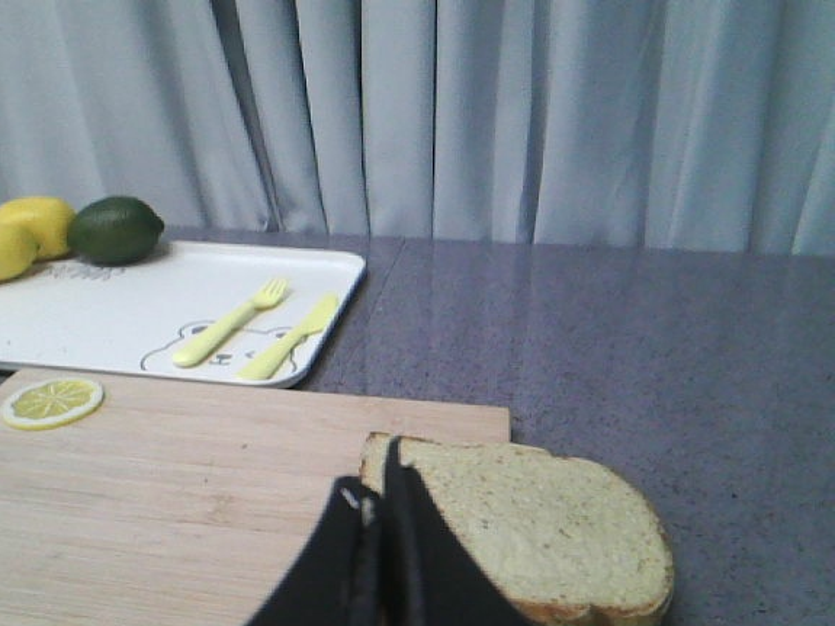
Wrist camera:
Looking at this frame, should the TCP go left to align with the wooden cutting board seen at (87, 555)? (yes/no) Answer: yes
how far till the fingertips are even with the wooden cutting board seen at (87, 555)
A rough figure will do. Use a full sentence. Answer: Projected onto the approach axis, the distance from the fingertips to the wooden cutting board seen at (87, 555) comes to 18 cm.
Where does the wooden cutting board seen at (87, 555) lie vertically with respect to the gripper's line of approach, according to the wrist camera? A rough figure will do. Use a full sentence. Answer: On the wrist cam picture, the wooden cutting board seen at (87, 555) is away from where the fingers aim, vertically, by 14 cm down.
